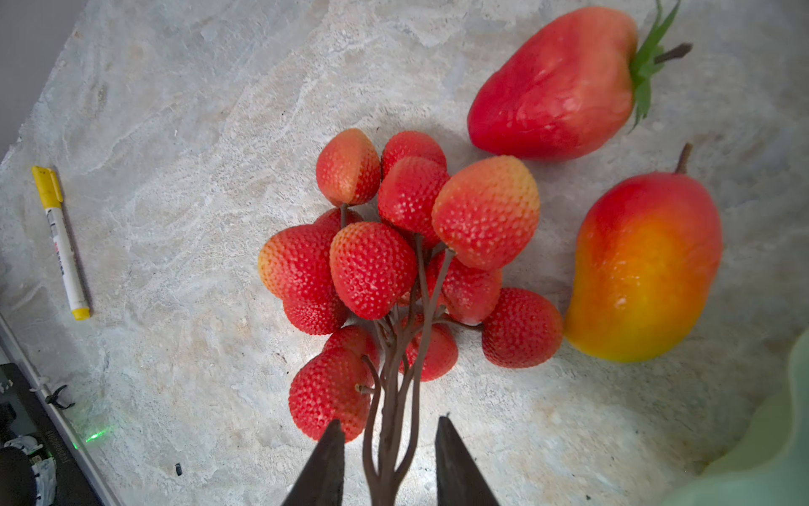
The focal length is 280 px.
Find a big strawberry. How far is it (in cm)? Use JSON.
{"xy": [372, 259], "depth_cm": 11.9}
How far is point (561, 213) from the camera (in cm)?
16.1
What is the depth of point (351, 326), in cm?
16.9
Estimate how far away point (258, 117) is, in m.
0.214
